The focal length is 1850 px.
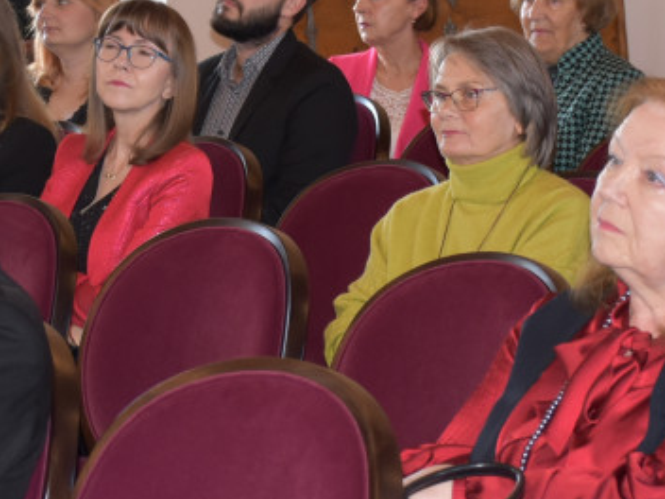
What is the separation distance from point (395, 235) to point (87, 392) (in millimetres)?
648

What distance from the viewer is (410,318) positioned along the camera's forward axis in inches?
103

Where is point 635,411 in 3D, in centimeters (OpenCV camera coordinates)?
(34, 18, 207)

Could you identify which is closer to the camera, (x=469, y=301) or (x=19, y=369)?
(x=19, y=369)

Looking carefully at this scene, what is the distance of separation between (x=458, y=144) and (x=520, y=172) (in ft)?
0.39

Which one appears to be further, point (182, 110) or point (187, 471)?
point (182, 110)

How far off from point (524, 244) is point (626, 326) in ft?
3.03

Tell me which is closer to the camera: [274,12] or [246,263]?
[246,263]

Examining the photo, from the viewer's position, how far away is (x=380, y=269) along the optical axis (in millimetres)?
3294

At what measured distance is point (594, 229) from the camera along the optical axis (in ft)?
7.13

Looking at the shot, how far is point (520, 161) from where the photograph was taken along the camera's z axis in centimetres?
324

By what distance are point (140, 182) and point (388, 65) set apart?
2304 mm

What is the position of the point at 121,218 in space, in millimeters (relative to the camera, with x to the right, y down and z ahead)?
(-437, -65, 3812)

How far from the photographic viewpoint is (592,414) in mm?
2121

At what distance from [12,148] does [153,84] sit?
518 mm

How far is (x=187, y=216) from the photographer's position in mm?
3745

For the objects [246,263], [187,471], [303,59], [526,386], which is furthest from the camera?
[303,59]

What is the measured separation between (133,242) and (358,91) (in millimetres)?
2457

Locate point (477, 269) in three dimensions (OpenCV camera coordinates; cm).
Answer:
(20, 3, 258)

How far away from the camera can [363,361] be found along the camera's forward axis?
8.59 feet

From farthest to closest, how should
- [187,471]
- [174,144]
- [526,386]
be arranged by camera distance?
[174,144], [526,386], [187,471]

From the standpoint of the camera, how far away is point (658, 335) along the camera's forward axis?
7.08ft

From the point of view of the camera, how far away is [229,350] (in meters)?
2.89
